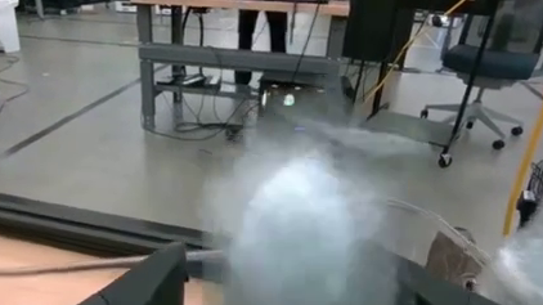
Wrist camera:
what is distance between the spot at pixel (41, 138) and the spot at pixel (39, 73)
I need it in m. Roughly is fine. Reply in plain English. Going straight from the spot at pixel (41, 138) to the spot at pixel (39, 73) covers 1.50 m.
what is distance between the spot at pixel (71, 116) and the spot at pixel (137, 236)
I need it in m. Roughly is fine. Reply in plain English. Going straight from the spot at pixel (71, 116) to the spot at pixel (137, 236) covers 2.84 m.
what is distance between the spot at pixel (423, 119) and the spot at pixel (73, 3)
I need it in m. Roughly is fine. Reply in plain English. Going straight from the spot at pixel (423, 119) to the spot at pixel (73, 3) covers 5.28 m.
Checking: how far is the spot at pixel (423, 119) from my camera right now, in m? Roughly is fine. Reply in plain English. The spot at pixel (423, 119) is at a depth of 3.10 m.
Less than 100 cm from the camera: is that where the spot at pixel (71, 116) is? No
